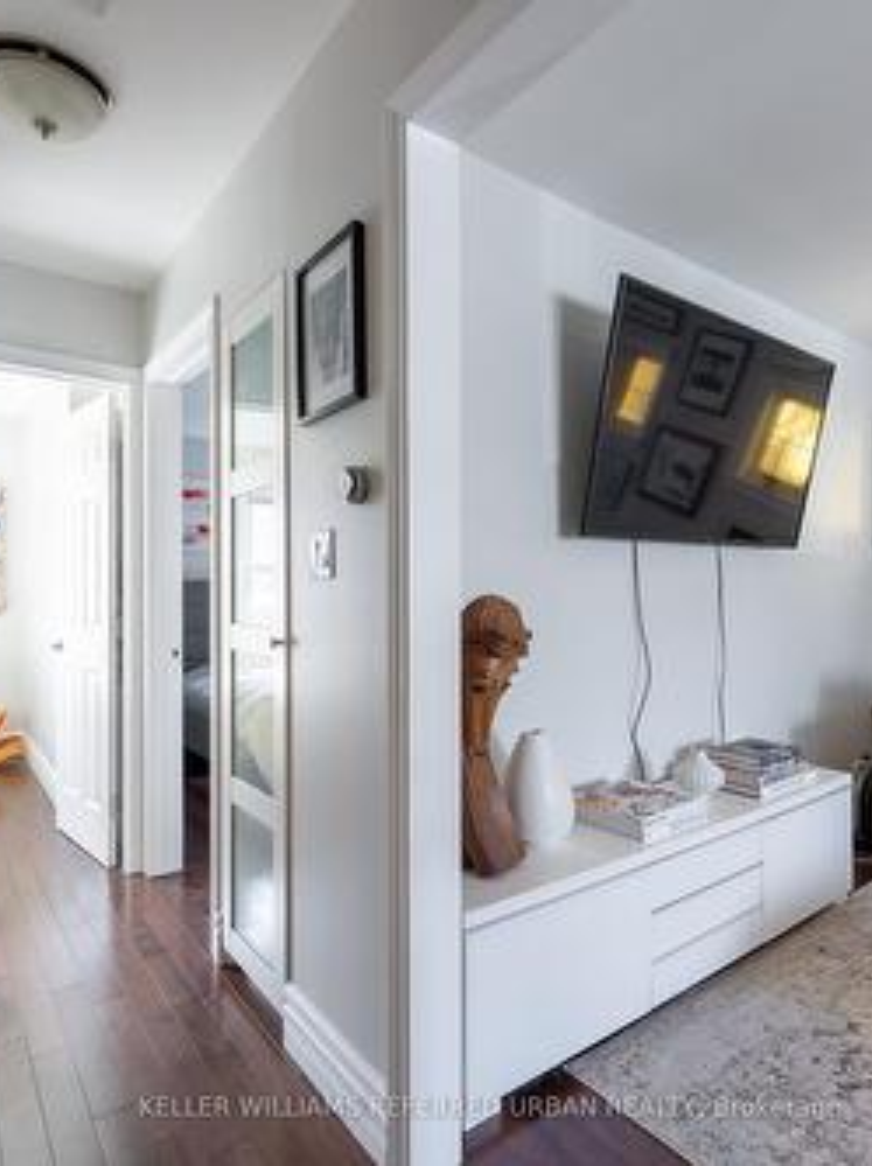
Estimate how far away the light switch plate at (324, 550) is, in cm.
173.5
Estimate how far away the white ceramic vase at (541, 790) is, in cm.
197.0
